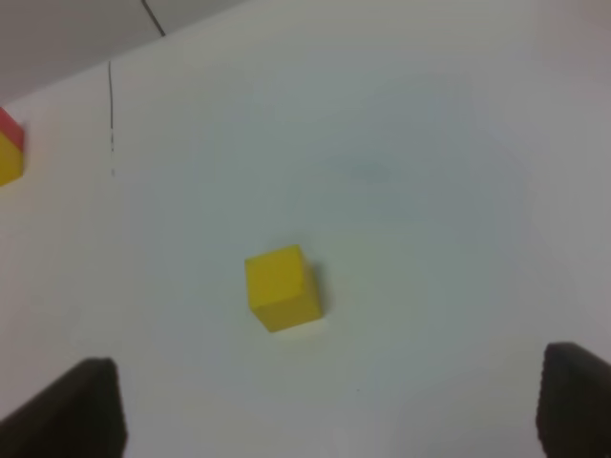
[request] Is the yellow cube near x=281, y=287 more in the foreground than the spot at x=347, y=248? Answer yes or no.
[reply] yes
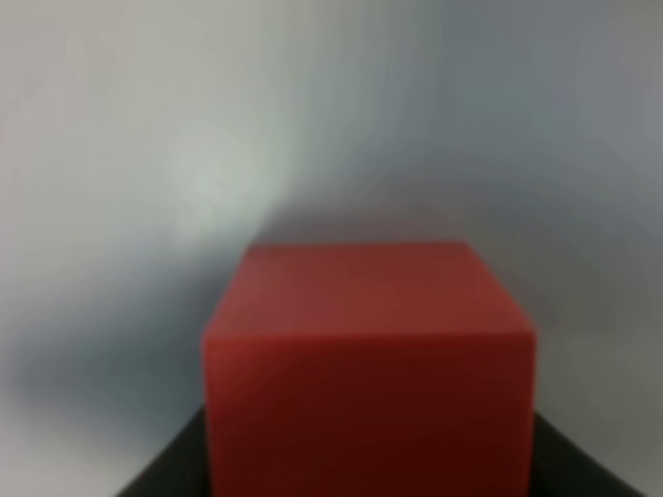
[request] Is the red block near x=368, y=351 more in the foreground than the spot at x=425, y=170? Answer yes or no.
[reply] yes
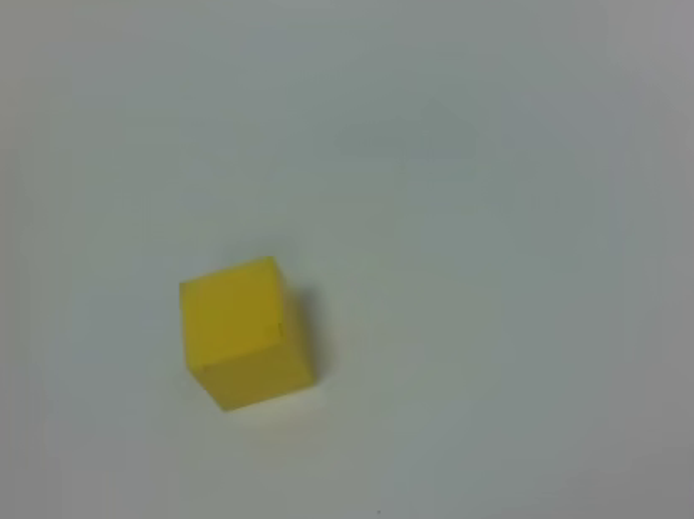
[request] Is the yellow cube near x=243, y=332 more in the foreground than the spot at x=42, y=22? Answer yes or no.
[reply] yes
